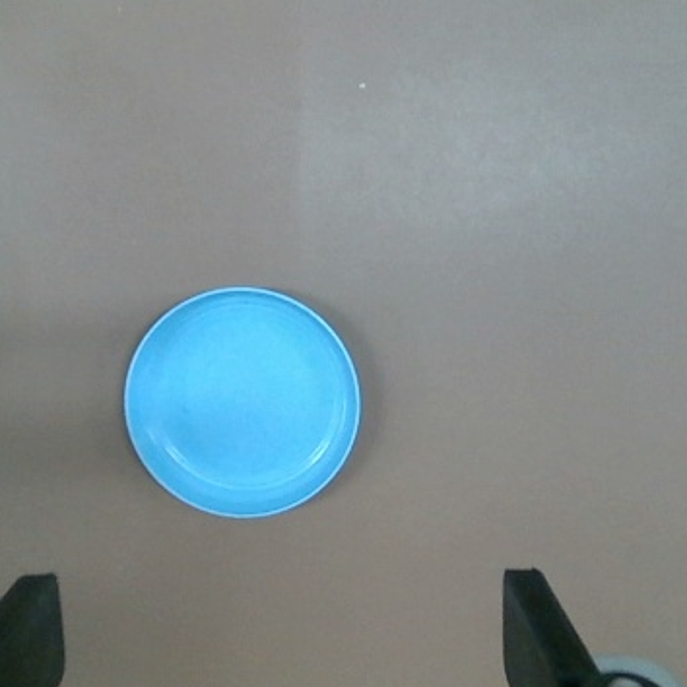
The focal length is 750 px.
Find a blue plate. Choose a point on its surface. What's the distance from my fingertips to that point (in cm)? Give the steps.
Where the fingertips would meet: pixel (283, 585), depth ≈ 16.4 cm
Blue plate: pixel (243, 406), depth ≈ 65.3 cm
Forward = object depth − fingertip depth = 65.3 − 16.4 = 48.9 cm
Right of the fingertips ≈ -6.7 cm
Down from the fingertips ≈ 2.3 cm
Distance = √(forward² + right² + down²) = √(48.9² + (-6.7)² + 2.3²) = 49.4 cm
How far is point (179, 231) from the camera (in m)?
0.645
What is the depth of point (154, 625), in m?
0.688
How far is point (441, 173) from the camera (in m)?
0.635
